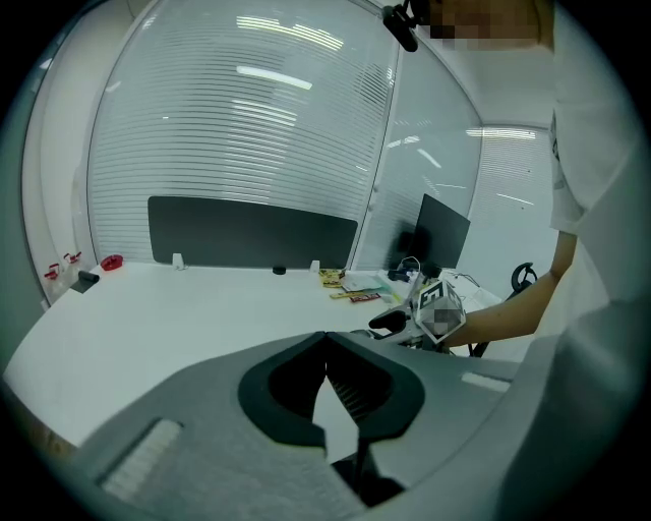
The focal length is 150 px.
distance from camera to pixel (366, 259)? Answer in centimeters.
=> 82.4 cm.
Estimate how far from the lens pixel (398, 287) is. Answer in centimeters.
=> 68.1 cm.
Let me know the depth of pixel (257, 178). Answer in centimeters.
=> 48.2 cm.
